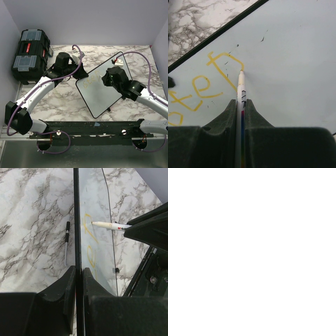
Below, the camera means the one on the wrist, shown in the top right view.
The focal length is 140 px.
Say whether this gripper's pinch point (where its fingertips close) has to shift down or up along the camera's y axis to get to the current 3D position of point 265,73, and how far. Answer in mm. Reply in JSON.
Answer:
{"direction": "up", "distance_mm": 35}

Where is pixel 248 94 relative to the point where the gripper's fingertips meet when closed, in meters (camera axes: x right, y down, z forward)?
(0.006, -0.004, 0.055)

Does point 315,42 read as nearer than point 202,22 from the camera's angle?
Yes

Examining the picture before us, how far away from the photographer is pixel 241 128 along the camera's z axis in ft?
0.36

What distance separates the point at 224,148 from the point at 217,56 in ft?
0.39

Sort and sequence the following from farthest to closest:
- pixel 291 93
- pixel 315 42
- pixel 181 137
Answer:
pixel 291 93 → pixel 315 42 → pixel 181 137

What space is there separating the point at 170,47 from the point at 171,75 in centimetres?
39.3

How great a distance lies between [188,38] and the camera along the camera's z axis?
46.7cm

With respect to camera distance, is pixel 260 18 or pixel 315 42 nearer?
pixel 260 18

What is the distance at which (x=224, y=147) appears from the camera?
6.8 centimetres

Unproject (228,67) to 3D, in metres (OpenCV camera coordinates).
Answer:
(-0.029, -0.021, 0.173)

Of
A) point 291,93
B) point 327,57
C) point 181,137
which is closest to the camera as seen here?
point 181,137

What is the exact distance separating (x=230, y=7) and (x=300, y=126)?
406 mm

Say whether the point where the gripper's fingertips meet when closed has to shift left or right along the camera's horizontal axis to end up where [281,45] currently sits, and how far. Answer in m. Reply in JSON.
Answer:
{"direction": "right", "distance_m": 0.046}

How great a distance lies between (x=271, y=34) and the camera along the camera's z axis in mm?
159

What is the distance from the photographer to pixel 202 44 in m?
0.15

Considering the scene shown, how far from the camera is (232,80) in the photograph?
0.18 meters

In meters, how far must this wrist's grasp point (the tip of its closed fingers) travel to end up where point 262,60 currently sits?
0.06

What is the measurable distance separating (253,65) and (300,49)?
64 millimetres

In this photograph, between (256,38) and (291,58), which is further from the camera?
(291,58)

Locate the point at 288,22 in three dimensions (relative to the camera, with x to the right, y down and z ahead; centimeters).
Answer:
(4.2, -7.0, 15.7)

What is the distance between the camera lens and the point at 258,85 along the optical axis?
0.657ft

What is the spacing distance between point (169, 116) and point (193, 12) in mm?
423

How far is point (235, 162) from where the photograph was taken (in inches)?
3.64

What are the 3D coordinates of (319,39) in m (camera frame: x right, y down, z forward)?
(0.086, -0.057, 0.177)

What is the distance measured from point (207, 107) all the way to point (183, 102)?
32 millimetres

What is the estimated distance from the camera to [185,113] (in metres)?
0.20
